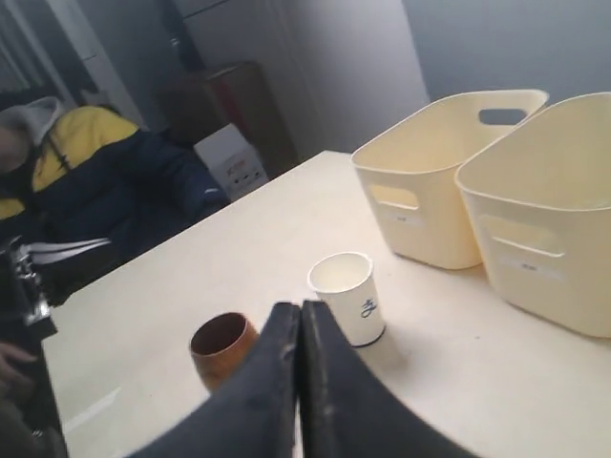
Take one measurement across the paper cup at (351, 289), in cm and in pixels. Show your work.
True span ≈ 10.3 cm
Endpoints: (327, 256), (383, 332)
Span in pixels = √((383 - 327)² + (332 - 256)²) = 94 px
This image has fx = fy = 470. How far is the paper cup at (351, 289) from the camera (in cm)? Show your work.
Depth = focal length · true span / span in pixels = 470 · 10.3 / 94 = 51.5 cm
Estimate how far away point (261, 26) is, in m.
1.94
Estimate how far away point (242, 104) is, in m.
2.07
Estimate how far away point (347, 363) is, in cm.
8.6
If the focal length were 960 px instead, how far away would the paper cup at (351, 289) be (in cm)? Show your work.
Depth = focal length · true span / span in pixels = 960 · 10.3 / 94 = 105.2 cm
